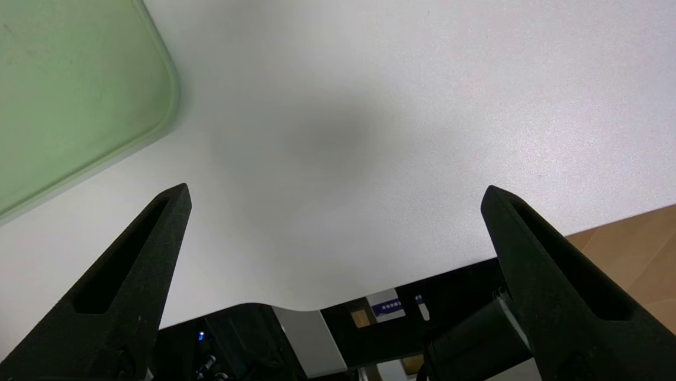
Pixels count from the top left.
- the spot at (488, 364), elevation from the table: 4.3 cm
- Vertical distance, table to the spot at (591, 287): 16.7 cm
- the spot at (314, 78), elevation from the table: 0.0 cm
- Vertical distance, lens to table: 24.9 cm
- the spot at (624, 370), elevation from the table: 18.8 cm
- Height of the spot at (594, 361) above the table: 18.2 cm
